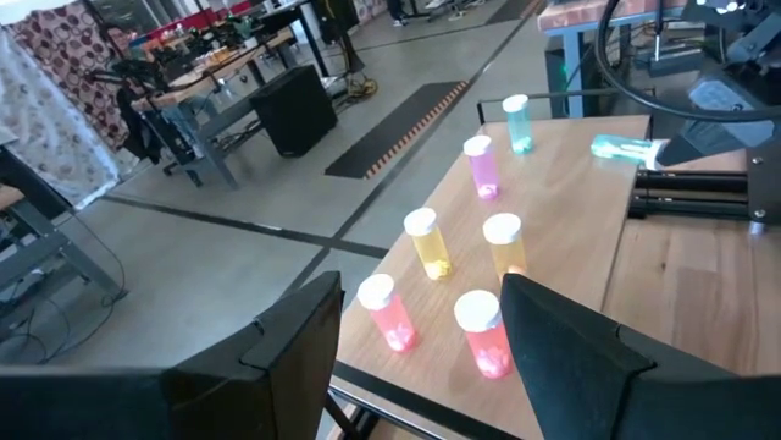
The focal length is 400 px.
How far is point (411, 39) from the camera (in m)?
5.032
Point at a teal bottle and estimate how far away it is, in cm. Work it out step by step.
Position in the image: (516, 122)
Endpoints: (514, 96), (521, 153)
Size in pixels = sqrt((521 - 514)^2 + (153 - 96)^2) = 57 px
Real size ≈ 6.5 cm
Depth = focal length * real size / size in pixels = 400 * 6.5 / 57 = 45.6 cm
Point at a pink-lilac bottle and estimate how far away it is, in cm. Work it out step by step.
Position in the image: (481, 165)
Endpoints: (475, 136), (488, 198)
Size in pixels = sqrt((488 - 475)^2 + (198 - 136)^2) = 63 px
Real size ≈ 6.6 cm
Depth = focal length * real size / size in pixels = 400 * 6.6 / 63 = 41.9 cm
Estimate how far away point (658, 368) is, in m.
0.060
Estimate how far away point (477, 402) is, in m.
0.249
